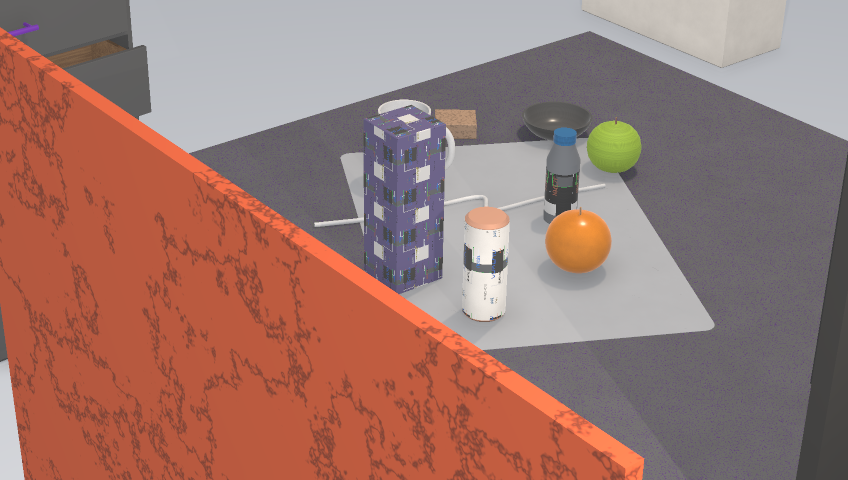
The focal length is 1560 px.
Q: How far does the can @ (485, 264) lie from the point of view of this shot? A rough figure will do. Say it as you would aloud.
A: One hundred eighty-four centimetres
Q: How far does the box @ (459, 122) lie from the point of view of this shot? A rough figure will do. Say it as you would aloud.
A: Two hundred thirty-two centimetres
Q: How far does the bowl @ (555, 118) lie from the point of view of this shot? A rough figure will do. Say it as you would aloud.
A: Two hundred thirty-seven centimetres
